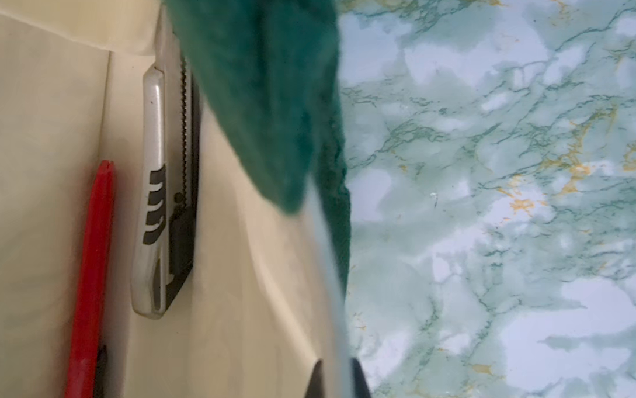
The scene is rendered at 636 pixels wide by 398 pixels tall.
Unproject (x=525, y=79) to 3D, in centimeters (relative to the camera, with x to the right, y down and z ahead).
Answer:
(12.6, -6.8, 23.1)

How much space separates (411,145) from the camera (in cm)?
23.6

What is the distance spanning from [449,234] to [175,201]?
16.0 centimetres

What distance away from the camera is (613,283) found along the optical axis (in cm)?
23.8

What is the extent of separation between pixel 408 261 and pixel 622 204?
132mm

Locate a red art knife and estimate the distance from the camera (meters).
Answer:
(88, 300), 0.234 meters

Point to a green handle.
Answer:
[240, 29]

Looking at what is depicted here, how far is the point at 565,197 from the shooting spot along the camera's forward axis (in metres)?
0.235

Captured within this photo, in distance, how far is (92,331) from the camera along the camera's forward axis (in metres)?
0.237

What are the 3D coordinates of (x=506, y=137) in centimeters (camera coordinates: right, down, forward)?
(11.4, -3.6, 23.4)

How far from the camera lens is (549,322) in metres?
0.241

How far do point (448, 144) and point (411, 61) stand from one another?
53mm

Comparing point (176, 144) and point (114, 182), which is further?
point (114, 182)

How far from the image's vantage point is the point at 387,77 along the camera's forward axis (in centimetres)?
23.4

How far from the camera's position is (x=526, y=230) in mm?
238

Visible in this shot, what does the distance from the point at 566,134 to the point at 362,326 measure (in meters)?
0.164

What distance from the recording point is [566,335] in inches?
9.51

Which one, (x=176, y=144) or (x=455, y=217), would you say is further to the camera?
(x=455, y=217)
